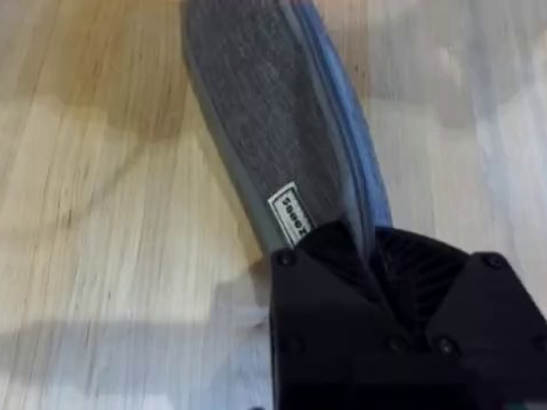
Between the bag near column 277, row 125 and the spot at column 95, row 72, how much farther out is the latter? Round it. Spell it out. Answer: five centimetres
Work out how far the spot at column 211, row 85 is from the camera's viewpoint. Round it. Spell it out. Answer: twenty-four centimetres
I want to know how far the spot at column 8, row 90 is from the camera. Round it. Spell it out. Answer: twenty-five centimetres
What's the extra depth of the spot at column 499, row 58 beyond the spot at column 135, row 164? Round it. Spell it out. Answer: eleven centimetres
